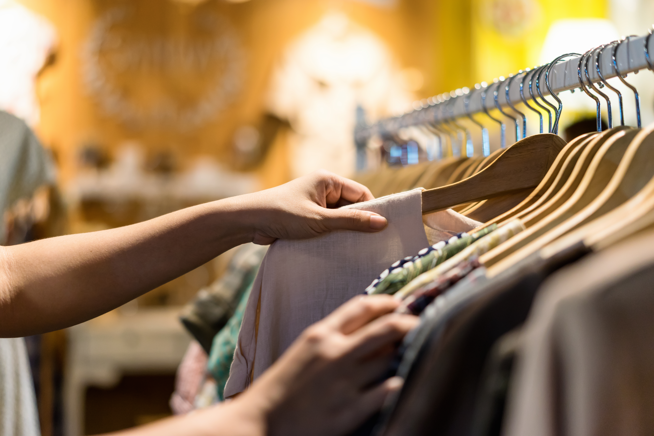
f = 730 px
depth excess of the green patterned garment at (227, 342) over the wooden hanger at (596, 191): 32.4 centimetres
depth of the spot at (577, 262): 66.4 centimetres
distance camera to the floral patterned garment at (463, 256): 76.4 centimetres
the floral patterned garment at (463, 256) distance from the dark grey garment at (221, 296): 63.0 centimetres
